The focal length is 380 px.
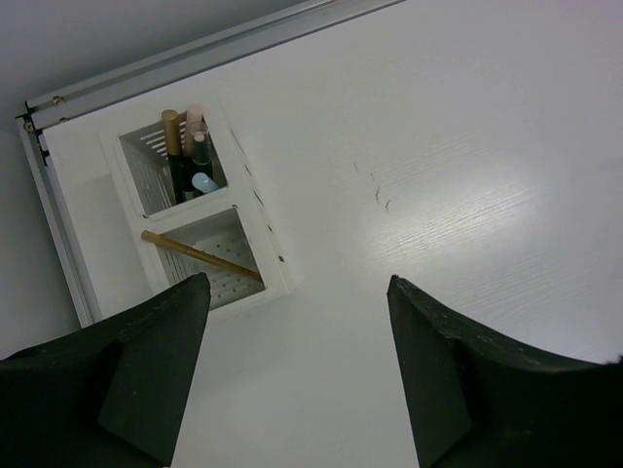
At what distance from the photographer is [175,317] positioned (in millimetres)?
116

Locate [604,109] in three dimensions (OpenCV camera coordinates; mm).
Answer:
(351, -152, 459)

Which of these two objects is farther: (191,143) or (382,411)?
(382,411)

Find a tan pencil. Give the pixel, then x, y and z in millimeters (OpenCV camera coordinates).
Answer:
(200, 255), at (-103, 19, 342)

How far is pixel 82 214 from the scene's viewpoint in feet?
1.473

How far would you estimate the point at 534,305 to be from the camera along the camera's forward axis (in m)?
0.439

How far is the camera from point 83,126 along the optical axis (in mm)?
458

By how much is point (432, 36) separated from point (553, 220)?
267mm

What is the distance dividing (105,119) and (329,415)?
1.441ft

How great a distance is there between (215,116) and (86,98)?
0.262 m

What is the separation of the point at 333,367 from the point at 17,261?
419mm

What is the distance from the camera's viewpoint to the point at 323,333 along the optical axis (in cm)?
43.8

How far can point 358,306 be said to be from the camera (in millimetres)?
440

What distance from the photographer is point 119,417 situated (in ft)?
0.273

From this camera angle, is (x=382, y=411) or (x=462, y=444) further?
(x=382, y=411)

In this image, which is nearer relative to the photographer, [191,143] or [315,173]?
[191,143]

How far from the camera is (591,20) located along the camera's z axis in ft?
1.539

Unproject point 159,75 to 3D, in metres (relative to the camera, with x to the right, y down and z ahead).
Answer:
(-0.197, -0.201, 0.479)
